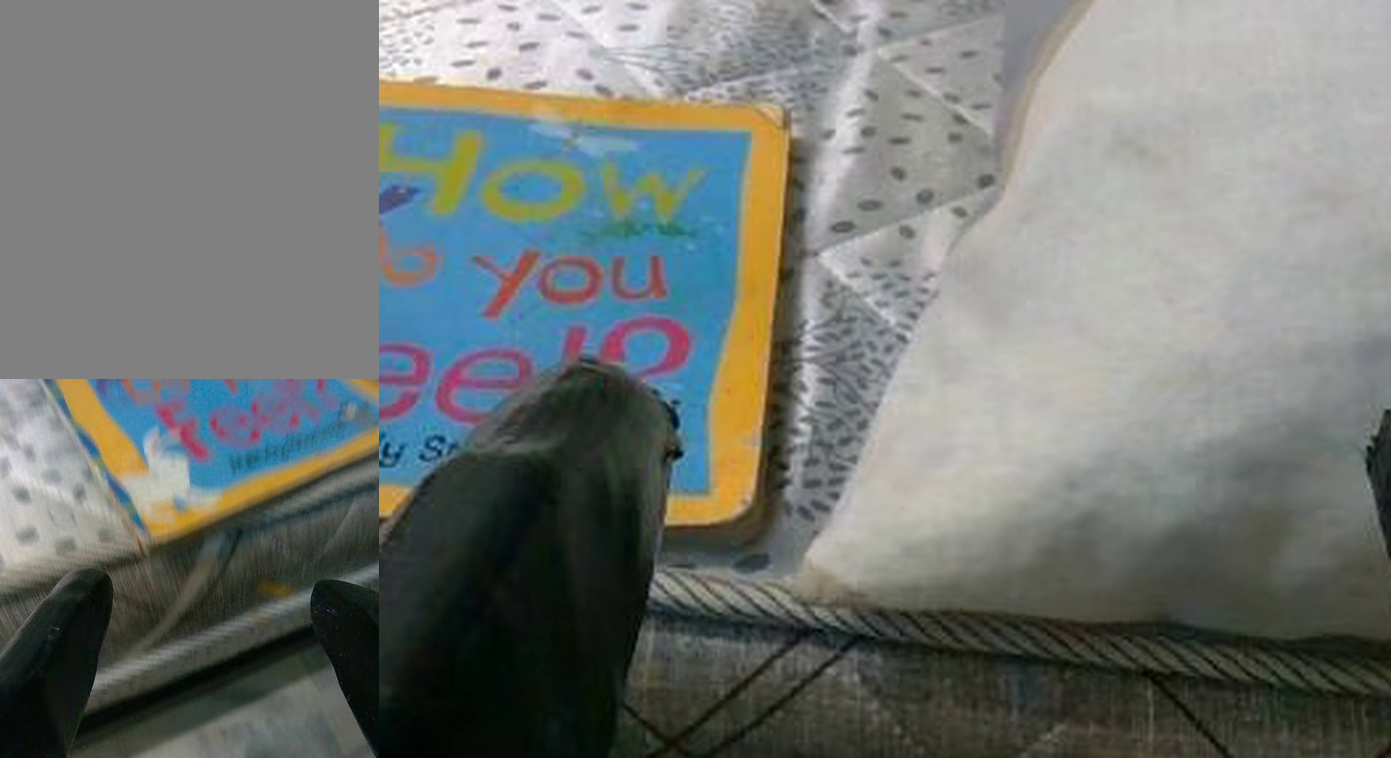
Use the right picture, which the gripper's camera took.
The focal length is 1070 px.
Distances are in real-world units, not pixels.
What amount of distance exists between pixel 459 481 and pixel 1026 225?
184mm

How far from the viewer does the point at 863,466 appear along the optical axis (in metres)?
0.248

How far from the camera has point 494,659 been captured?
6.5 cm

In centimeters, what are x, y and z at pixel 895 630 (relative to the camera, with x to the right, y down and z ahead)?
(0.3, 5.7, 24.5)

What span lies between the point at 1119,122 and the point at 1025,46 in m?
0.081

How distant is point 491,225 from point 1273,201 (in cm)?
24.0

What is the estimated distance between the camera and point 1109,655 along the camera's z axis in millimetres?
241

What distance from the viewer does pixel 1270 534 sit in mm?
202

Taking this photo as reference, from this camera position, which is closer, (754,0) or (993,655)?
(993,655)

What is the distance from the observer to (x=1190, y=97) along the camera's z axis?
0.731 feet

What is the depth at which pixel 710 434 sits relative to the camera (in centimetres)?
28.1

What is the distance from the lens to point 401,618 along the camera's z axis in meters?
0.061

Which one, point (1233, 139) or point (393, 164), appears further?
point (393, 164)

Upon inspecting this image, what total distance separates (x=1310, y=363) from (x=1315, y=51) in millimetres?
66

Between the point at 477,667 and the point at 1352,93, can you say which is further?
the point at 1352,93

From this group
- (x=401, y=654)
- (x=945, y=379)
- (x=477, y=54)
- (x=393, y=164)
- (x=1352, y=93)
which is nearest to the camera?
(x=401, y=654)

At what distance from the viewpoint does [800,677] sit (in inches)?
9.88

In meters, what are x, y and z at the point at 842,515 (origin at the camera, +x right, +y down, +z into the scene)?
(-0.009, 0.031, 0.240)

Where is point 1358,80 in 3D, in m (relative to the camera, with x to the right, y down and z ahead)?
(0.092, -0.058, 0.202)

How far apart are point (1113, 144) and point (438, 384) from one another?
0.603ft

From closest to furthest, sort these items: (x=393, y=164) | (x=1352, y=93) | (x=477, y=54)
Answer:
(x=1352, y=93) < (x=393, y=164) < (x=477, y=54)

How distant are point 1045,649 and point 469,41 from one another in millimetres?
338

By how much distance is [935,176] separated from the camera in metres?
0.384
